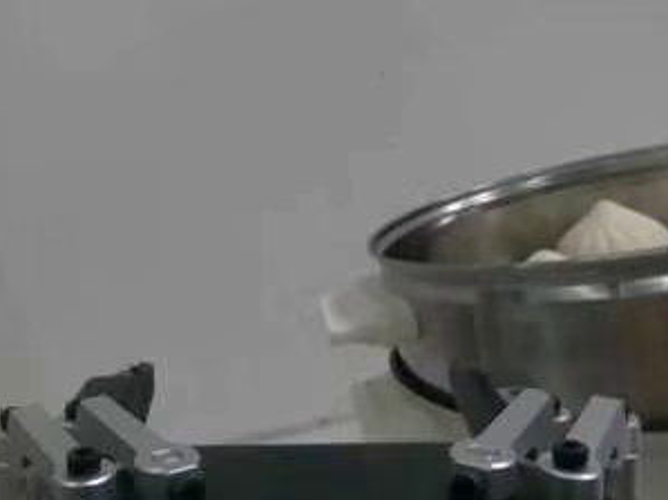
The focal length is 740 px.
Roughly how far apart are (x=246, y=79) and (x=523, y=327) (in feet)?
1.467

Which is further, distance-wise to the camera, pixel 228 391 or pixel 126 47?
pixel 228 391

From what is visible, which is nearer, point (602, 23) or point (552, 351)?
point (552, 351)

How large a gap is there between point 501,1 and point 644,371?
49.2 cm

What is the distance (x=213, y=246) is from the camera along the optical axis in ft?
2.331

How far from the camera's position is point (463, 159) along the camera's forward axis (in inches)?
28.49

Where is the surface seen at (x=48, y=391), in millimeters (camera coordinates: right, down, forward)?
(-286, 141, 717)

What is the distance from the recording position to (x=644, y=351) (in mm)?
299

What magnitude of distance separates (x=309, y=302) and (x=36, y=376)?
280 millimetres

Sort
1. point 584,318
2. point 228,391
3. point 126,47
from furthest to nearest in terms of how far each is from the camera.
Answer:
point 228,391, point 126,47, point 584,318

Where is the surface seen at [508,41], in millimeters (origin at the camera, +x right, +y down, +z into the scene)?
(165, -200, 709)

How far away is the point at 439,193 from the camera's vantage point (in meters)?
0.727

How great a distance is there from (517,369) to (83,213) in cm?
49.2

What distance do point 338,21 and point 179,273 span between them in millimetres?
286

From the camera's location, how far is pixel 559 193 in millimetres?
555

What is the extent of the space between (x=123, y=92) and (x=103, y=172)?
0.079 meters

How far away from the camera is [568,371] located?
0.315 meters

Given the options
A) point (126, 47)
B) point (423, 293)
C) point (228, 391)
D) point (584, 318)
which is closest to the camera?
point (584, 318)

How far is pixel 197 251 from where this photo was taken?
0.709 m

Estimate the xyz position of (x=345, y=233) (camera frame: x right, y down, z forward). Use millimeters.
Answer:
(9, -17, 723)

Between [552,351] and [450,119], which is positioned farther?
[450,119]

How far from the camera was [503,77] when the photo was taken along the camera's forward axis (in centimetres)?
71.4

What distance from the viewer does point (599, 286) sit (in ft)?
0.980
